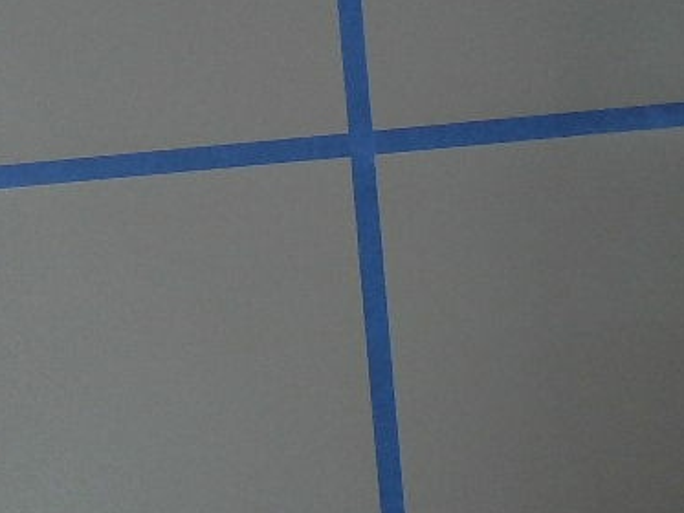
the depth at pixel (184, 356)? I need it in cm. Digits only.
36.2
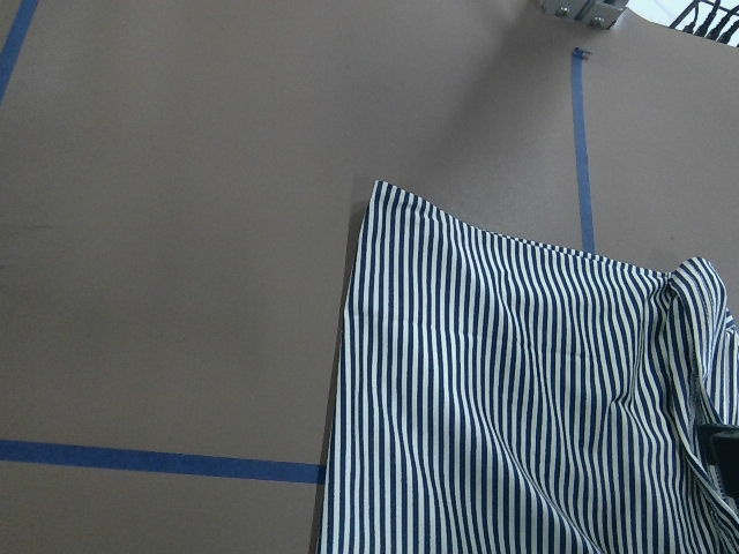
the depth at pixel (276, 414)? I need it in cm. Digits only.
30.1
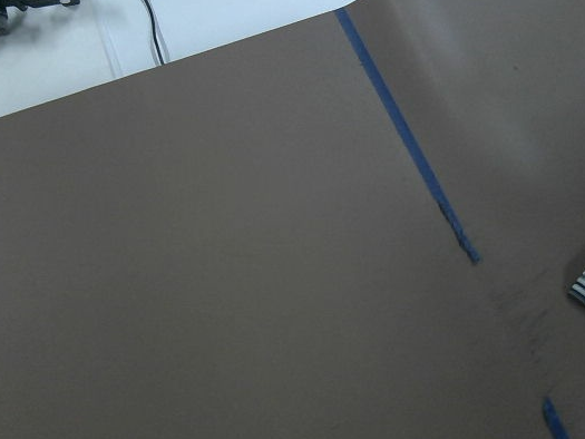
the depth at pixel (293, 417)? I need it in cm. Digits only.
36.4
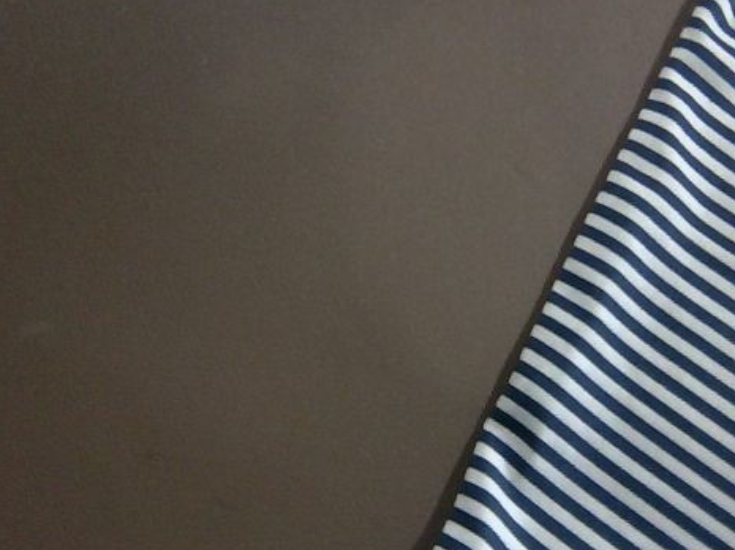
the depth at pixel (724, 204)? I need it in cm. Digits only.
18.0
